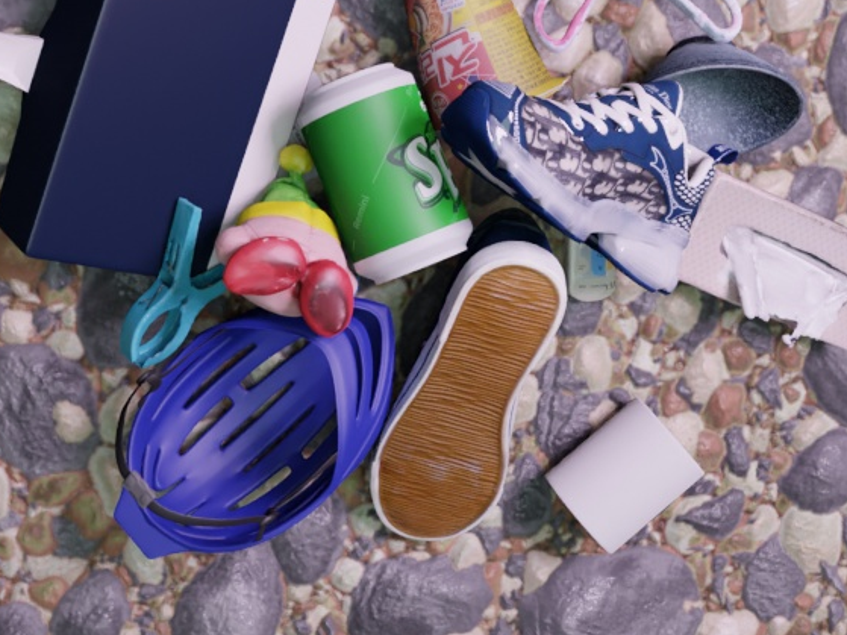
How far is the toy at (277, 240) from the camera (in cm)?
96.7
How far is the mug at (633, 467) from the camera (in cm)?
110.6
